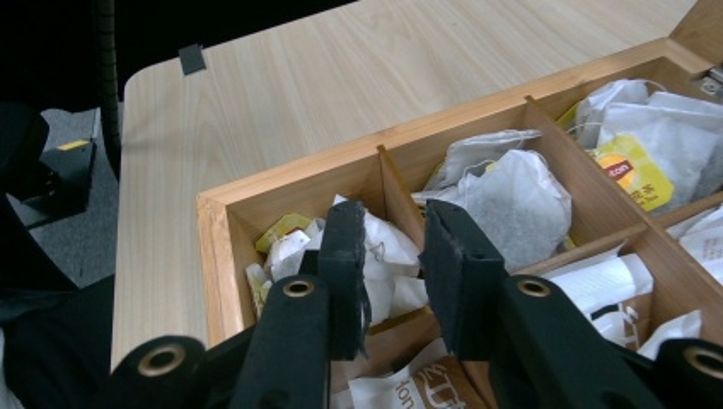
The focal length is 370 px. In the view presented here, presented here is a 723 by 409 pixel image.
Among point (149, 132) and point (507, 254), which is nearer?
point (507, 254)

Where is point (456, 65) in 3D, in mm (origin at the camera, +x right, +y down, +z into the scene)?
(78, -113, 299)

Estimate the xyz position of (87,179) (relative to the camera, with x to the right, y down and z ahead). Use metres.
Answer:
(-0.851, -0.080, 1.148)

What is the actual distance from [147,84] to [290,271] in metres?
0.287

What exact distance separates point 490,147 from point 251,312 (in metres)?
0.114

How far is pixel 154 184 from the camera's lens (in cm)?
26.4

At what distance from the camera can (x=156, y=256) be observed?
0.229 m

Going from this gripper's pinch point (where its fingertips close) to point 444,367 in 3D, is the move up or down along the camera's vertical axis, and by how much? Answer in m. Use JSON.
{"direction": "down", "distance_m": 0.052}

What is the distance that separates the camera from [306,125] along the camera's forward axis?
0.280 m

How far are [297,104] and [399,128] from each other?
0.157 meters

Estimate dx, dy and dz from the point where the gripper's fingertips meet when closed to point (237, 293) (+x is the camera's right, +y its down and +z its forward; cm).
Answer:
(-5.1, 2.2, 1.5)

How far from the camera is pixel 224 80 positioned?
32.6 centimetres

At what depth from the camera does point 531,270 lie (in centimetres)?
11.8

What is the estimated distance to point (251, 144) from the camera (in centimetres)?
27.6

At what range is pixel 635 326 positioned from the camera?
124 mm

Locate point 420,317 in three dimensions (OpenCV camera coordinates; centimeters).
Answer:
(2.0, 3.7, 12.0)

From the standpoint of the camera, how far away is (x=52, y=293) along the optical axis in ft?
0.962

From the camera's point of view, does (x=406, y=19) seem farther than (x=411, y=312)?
Yes

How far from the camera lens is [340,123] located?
10.89 inches

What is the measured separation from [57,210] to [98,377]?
1126mm

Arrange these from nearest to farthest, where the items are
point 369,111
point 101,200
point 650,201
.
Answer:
point 650,201 → point 369,111 → point 101,200

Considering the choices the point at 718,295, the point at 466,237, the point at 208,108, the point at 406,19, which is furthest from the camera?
the point at 406,19

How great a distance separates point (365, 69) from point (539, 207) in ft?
0.700

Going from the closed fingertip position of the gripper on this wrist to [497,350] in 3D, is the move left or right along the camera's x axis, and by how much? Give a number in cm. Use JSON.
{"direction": "right", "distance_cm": 2.0}

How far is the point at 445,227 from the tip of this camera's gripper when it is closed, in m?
0.026

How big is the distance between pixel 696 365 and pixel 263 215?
0.142 metres

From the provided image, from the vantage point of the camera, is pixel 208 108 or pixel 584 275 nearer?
pixel 584 275
